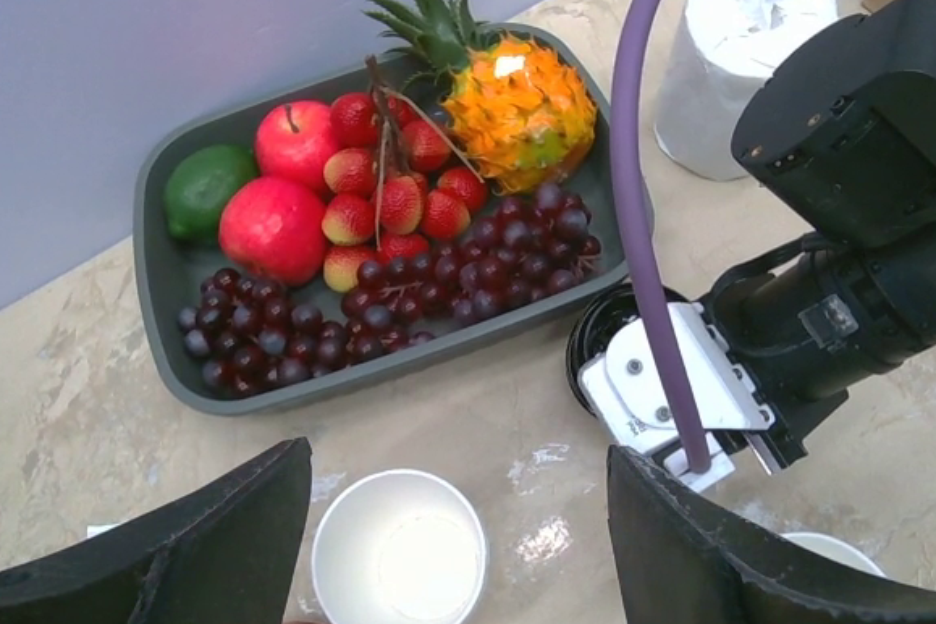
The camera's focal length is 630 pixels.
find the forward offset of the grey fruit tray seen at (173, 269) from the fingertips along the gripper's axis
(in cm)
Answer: About 28.4 cm along the axis.
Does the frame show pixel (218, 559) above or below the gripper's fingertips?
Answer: Pixel (218, 559) appears below the gripper's fingertips in the frame.
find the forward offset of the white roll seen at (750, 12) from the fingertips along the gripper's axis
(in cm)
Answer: About 36.3 cm along the axis.
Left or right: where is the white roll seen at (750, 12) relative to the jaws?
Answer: Right, no doubt.
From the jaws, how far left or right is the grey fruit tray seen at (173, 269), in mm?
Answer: Estimate: 229 mm to the left.
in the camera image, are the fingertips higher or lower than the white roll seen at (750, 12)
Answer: The fingertips are lower in the camera image.
